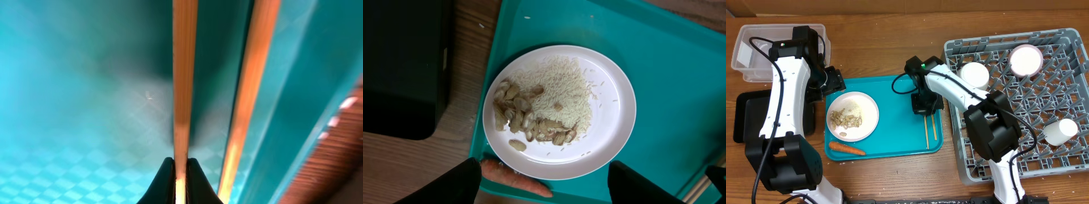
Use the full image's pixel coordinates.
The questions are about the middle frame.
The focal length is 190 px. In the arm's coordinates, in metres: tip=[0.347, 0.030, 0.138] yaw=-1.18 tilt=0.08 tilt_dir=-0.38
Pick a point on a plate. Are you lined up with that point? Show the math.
Plate: at (612, 113)
Going straight down, the gripper lands at: (538, 87)
Error right in the picture ≈ 0.097 m
Error up in the picture ≈ -0.039 m
Picture right, in the arm's axes = (cos(yaw), sin(yaw)) = (cos(-1.18), sin(-1.18)) = (0.381, -0.925)
Picture up, in the arm's axes = (-sin(yaw), cos(yaw)) = (0.925, 0.381)
Move = error right * picture right + error up * picture up = 0.097 * (0.381, -0.925) + (-0.039) * (0.925, 0.381) = (0.001, -0.105) m
New position = tip + move = (0.347, 0.030) + (0.001, -0.105) = (0.348, -0.075) m
Distance to move = sqrt(0.001^2 + (-0.105)^2) = 0.105 m
Lined up (within 0.02 m)? 0.105 >= 0.02, so no
